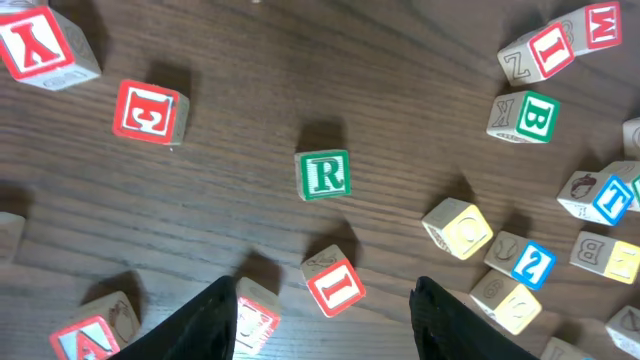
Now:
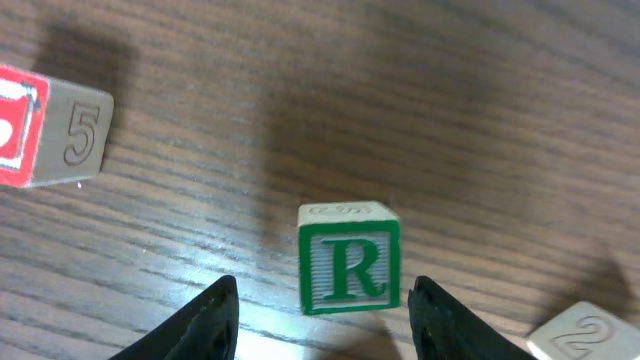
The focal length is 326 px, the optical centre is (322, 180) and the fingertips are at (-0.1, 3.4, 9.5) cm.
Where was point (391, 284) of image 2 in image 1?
[345, 180]
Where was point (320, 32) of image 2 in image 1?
[299, 60]
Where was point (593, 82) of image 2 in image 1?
[443, 80]
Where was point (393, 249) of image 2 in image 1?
[345, 164]
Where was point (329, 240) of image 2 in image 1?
[315, 161]
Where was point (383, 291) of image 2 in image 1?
[341, 184]
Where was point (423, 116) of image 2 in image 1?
[357, 102]
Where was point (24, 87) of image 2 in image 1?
[167, 96]
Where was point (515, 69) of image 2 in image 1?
[401, 75]
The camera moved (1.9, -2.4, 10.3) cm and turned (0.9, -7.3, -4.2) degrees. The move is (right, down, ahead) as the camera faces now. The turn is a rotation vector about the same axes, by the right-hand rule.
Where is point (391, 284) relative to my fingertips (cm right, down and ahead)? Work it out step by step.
Same point in image 1: (345, 180)
Lens distortion: small
Without the rotation = (345, 180) rotated by (-0.9, 7.3, 4.2) degrees = (387, 188)
Shift in y = 188 - 284 = -96 px
Pixels from centre = 188 - 180 = 8 px
Depth = (focal length * move down - pixels from centre * move ahead) / shift = (326 * (-2.4) - 8 * 10.3) / (-96) = (-782.4 - 82.4) / (-96) = -864.8 / (-96) = 9.0 cm
Right of the camera = (x - centre x) * depth / focal length = (391 - 322) * 9.0 / 326 = 1.9 cm
Down from the camera = (y - centre y) * depth / focal length = (284 - 180) * 9.0 / 326 = 2.9 cm
From the fingertips = (right, down, depth) - fingertips = (1.9, 2.9, 9.0) - (-0.1, 3.4, 9.5) = (2.0, -0.5, -0.5) cm
Between the fingers? maybe
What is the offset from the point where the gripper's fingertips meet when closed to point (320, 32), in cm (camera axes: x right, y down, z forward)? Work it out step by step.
Same point in image 1: (299, 60)
Lens distortion: small
Without the rotation = (299, 60) rotated by (-0.9, 7.3, 4.2) degrees = (349, 66)
Shift in y = 66 - 32 = 34 px
Pixels from centre = 66 - 180 = -114 px
Depth = (focal length * move down - pixels from centre * move ahead) / shift = (326 * (-2.4) - (-114) * 10.3) / 34 = (-782.4 - (-1174.2)) / 34 = 391.8 / 34 = 11.5 cm
Right of the camera = (x - centre x) * depth / focal length = (320 - 322) * 11.5 / 326 = -0.1 cm
Down from the camera = (y - centre y) * depth / focal length = (32 - 180) * 11.5 / 326 = -5.2 cm
From the fingertips = (right, down, depth) - fingertips = (-0.1, -5.2, 11.5) - (-0.1, 3.4, 9.5) = (0.0, -8.6, 2.0) cm
Between the fingers? no
